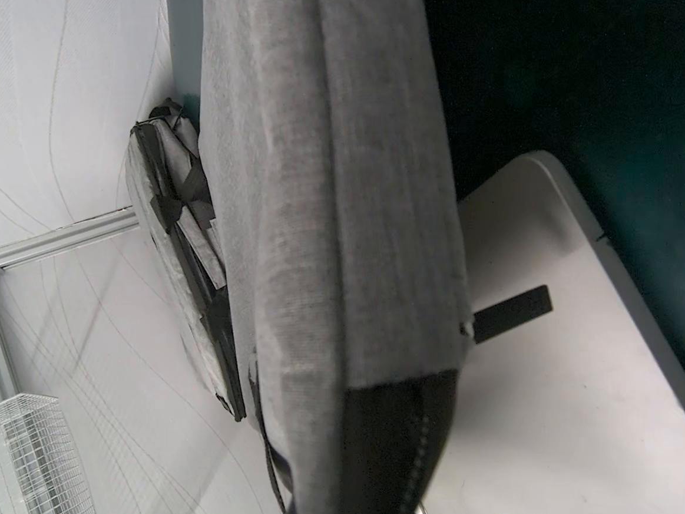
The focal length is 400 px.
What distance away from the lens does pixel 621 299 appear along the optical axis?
0.120 meters

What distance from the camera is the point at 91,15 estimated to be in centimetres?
44.7

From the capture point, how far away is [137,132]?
1.612 ft

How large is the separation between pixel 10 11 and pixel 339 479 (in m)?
0.546

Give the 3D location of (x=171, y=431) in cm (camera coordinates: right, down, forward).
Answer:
(-31.9, 30.3, 72.5)

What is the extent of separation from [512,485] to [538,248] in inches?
4.68

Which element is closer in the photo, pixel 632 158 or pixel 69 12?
pixel 632 158

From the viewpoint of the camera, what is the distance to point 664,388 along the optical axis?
117 mm

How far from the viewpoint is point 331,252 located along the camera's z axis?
0.063 metres

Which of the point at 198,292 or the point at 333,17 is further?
the point at 198,292

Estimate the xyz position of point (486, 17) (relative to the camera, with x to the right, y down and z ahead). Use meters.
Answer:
(0.049, -0.076, 0.138)

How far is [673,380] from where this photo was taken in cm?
11.6

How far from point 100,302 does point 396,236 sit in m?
0.841

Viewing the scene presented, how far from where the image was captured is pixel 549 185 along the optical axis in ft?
0.419

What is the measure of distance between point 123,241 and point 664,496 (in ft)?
2.864

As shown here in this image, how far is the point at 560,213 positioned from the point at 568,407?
0.069 meters

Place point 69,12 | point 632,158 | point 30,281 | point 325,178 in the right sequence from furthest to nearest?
point 30,281, point 69,12, point 632,158, point 325,178

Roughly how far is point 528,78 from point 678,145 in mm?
47

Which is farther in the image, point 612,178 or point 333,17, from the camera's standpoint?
point 612,178

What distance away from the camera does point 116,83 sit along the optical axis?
0.539 metres

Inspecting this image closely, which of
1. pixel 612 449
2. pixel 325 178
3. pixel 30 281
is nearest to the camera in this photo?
pixel 325 178

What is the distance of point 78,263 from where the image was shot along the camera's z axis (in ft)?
2.490

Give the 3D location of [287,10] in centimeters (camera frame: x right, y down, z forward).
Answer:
(-0.9, -3.8, 6.7)
